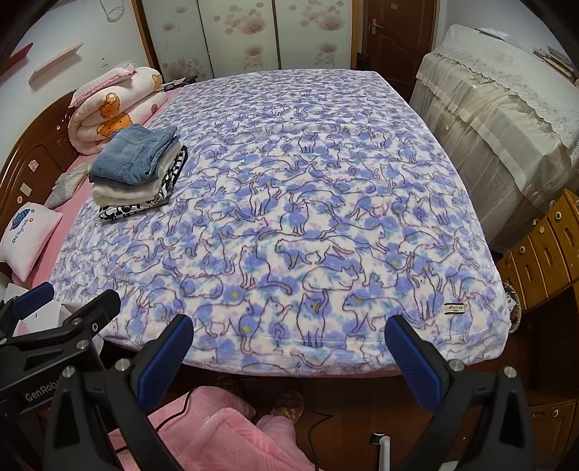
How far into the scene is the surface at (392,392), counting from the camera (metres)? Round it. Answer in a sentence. From the viewpoint of this photo, the surface at (392,392) is 0.75 m away.
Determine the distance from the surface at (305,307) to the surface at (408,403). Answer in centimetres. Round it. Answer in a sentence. The direct distance between the surface at (305,307) and the surface at (408,403) works out to 83 cm.
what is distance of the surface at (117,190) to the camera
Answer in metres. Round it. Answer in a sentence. In camera coordinates, the surface at (117,190) has a depth of 0.55 m.
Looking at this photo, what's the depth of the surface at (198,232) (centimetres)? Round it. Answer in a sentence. Measured from the camera, the surface at (198,232) is 55 cm away.
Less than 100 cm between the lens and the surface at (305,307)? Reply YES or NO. YES
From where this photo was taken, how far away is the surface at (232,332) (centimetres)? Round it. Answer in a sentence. The surface at (232,332) sits 41 cm from the camera.
